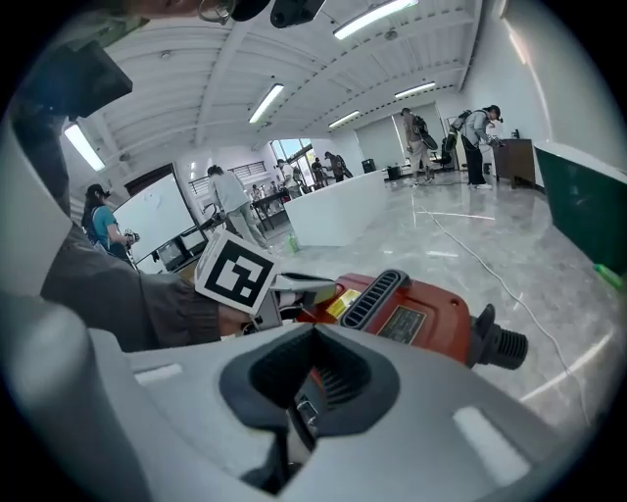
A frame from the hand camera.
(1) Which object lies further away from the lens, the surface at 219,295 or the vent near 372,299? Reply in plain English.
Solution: Given the surface at 219,295 and the vent near 372,299, the farther one from the lens is the vent near 372,299.
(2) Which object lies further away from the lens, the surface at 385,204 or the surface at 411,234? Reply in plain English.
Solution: Given the surface at 385,204 and the surface at 411,234, the farther one from the lens is the surface at 385,204.
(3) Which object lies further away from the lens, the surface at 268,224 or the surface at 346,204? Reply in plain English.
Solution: Given the surface at 268,224 and the surface at 346,204, the farther one from the lens is the surface at 268,224.
